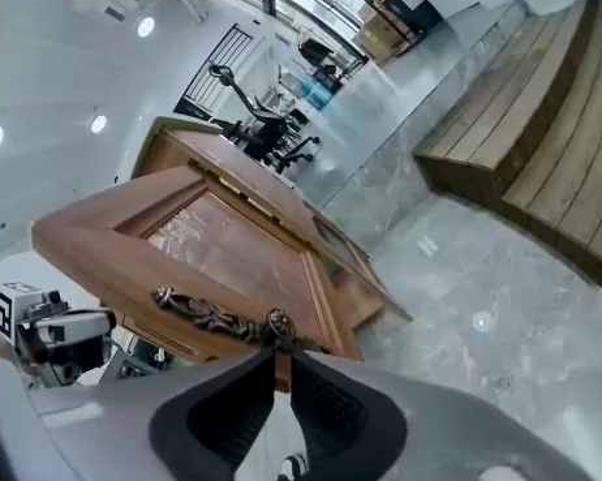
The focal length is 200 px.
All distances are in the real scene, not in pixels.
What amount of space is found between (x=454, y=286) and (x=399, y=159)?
469 mm

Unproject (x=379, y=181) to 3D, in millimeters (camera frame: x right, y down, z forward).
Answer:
(299, -223, 718)

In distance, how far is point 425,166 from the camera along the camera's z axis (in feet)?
2.158

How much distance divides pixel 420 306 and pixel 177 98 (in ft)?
23.021

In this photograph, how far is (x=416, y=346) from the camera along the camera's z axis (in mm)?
447

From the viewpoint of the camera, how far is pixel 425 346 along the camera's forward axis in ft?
1.407

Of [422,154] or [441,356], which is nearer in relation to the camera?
[441,356]

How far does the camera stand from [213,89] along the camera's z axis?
14.435ft

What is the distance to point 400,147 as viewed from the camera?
651 mm

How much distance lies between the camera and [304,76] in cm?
372.8

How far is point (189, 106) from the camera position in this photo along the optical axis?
51.76 inches

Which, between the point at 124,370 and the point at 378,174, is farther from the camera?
the point at 124,370

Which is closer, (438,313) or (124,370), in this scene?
(438,313)

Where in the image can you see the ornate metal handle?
[209,313]

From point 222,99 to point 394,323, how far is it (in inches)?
243.13

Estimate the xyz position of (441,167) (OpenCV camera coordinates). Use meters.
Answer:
(0.466, -0.246, 0.573)

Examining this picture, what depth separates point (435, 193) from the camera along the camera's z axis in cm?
70.2

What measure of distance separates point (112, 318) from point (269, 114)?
5.254 feet
